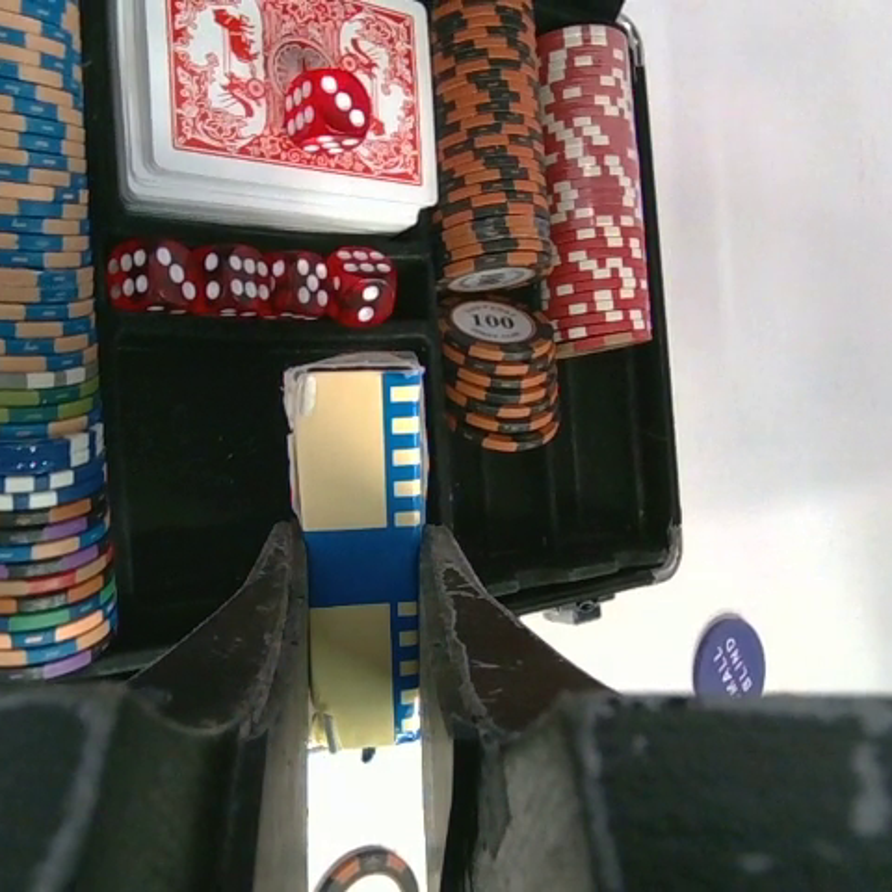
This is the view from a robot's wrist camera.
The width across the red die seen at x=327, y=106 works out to 2.3 cm.
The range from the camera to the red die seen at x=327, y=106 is 20.6 cm.
